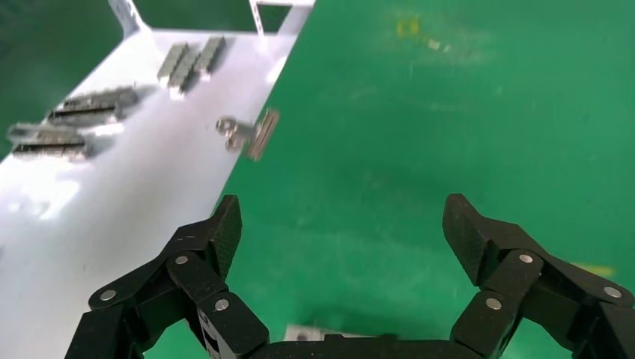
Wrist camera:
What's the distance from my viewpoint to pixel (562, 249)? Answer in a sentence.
Measured from the camera, pixel (562, 249) is 0.261 m away.
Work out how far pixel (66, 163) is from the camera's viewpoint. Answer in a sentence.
In camera coordinates, pixel (66, 163) has a depth of 0.447 m.
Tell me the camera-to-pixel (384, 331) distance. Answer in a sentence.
Pixel (384, 331) is at a depth of 0.240 m.
